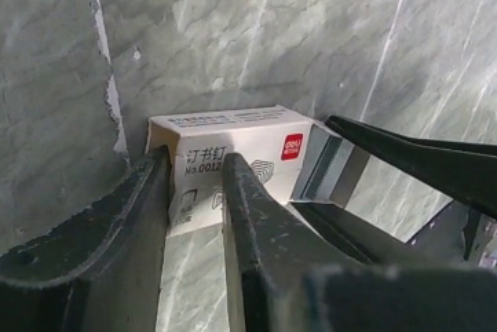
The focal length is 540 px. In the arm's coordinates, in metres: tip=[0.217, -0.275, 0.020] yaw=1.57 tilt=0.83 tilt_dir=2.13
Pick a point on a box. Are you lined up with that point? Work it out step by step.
Box: at (269, 137)
Spot straight below the gripper: (195, 162)
Offset right in the image ≈ 0.023 m
Offset up in the image ≈ 0.001 m
Image right, in the arm's axes = (cos(yaw), sin(yaw)) = (cos(1.57), sin(1.57)) = (0.001, 1.000)
Image up, in the arm's axes = (-sin(yaw), cos(yaw)) = (-1.000, 0.001)
Move = offset right × image right + offset up × image up = 0.023 × (0.001, 1.000) + 0.001 × (-1.000, 0.001) = (-0.001, 0.023) m
Target = tip + move = (0.217, -0.275) + (-0.001, 0.023) = (0.216, -0.252) m
Distance to move = √((-0.001)² + 0.023²) = 0.023 m
Lined up (within 0.02 m)? 0.023 ≥ 0.02, so no
